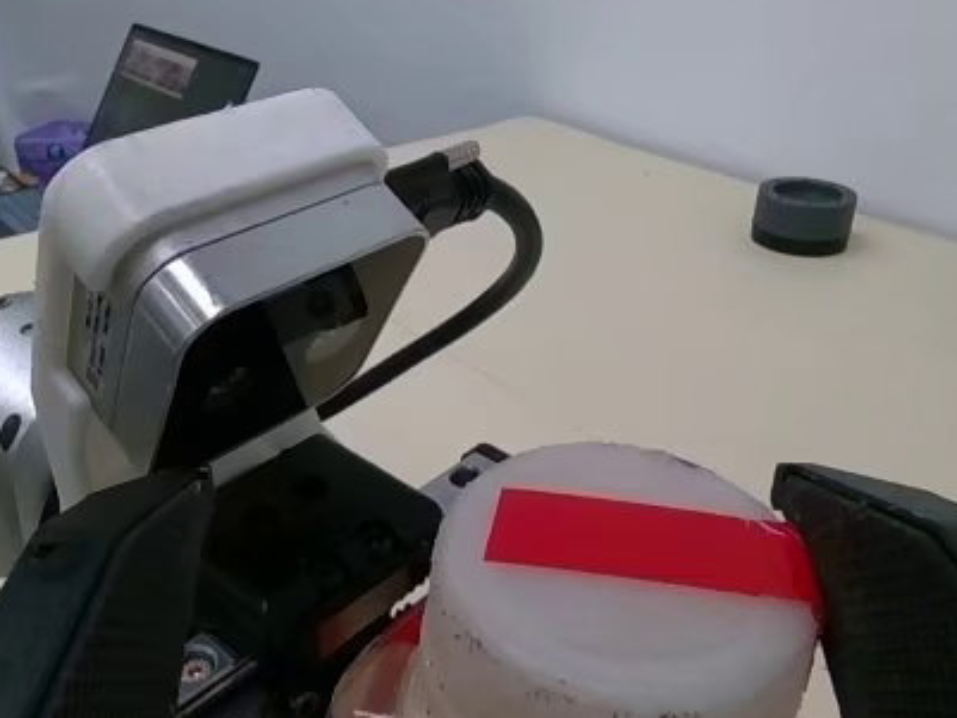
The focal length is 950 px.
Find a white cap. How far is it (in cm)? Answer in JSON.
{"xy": [619, 709], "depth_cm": 8.4}
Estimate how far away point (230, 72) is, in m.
0.808
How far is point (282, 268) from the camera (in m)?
0.114
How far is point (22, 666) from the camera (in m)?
0.064
